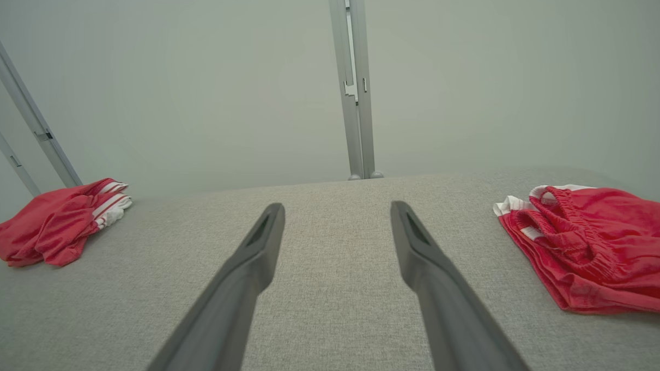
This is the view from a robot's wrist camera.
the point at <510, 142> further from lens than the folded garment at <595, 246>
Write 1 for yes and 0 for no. 1
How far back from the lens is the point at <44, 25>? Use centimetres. 68.3cm, roughly.
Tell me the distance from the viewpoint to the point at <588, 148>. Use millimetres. Somewhere near 693mm.
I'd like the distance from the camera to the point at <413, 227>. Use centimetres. I'd estimate 9.5cm.
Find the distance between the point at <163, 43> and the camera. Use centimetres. 68.4cm from the camera.
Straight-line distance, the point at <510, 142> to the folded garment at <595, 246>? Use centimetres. I'd say 58.5cm.
